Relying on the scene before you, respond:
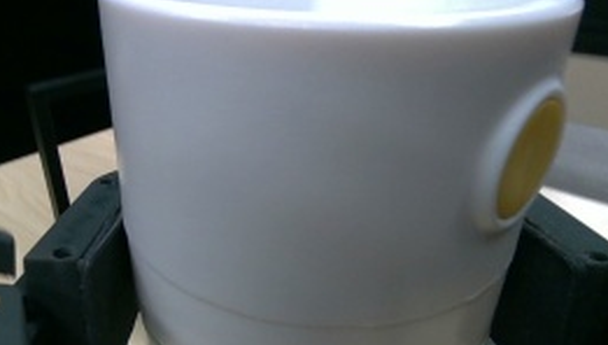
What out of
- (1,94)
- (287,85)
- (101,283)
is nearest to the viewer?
(287,85)

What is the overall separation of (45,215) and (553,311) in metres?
0.458

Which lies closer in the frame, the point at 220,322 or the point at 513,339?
the point at 220,322

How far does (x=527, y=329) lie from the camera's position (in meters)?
0.082

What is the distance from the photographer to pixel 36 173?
1.690ft

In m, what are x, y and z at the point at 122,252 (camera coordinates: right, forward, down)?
(-0.029, 0.078, 0.013)

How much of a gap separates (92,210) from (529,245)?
68mm

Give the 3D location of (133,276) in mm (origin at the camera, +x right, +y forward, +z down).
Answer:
(-26, 76, 16)

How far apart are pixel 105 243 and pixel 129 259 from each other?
0.010 metres

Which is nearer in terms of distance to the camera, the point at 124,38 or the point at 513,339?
the point at 124,38

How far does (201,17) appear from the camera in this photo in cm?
4.5

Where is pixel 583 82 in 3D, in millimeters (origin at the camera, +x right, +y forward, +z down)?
(795, 1522, -258)

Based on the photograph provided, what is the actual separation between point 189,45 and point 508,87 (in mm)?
31

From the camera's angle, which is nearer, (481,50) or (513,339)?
(481,50)

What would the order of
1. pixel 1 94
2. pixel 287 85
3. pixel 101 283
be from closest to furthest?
pixel 287 85 → pixel 101 283 → pixel 1 94

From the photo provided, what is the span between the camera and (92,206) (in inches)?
3.14

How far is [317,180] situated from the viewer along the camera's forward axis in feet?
0.164

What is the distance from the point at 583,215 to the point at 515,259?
46.1cm

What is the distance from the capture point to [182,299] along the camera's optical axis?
0.064m

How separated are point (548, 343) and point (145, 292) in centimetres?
5.9

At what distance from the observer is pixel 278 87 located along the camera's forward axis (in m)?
0.046

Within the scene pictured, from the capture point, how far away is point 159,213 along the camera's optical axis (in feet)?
0.196

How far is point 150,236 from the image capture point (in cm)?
6.4
